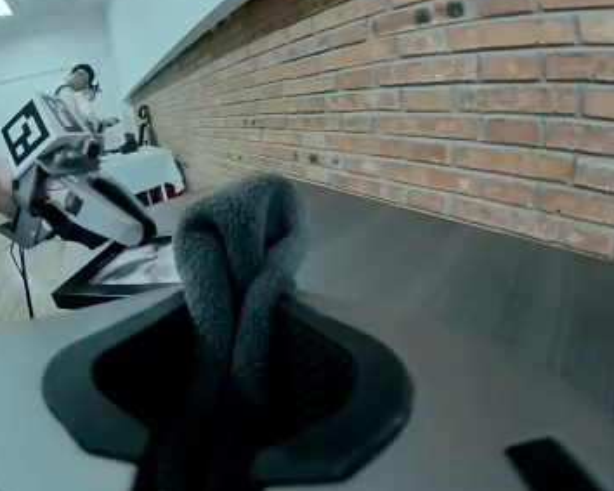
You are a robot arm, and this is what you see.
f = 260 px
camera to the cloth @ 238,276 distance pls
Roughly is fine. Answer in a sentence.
In this image, the depth of the cloth @ 238,276 is roughly 10 cm.
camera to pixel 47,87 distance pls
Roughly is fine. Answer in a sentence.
In this image, the depth of pixel 47,87 is roughly 207 cm.
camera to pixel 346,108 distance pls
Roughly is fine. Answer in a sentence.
In this image, the depth of pixel 346,108 is roughly 68 cm.
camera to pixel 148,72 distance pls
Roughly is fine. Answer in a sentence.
In this image, the depth of pixel 148,72 is roughly 149 cm.
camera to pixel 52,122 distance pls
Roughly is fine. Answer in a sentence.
In this image, the depth of pixel 52,122 is roughly 15 cm.
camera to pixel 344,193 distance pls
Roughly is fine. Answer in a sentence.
In this image, the depth of pixel 344,193 is roughly 82 cm.
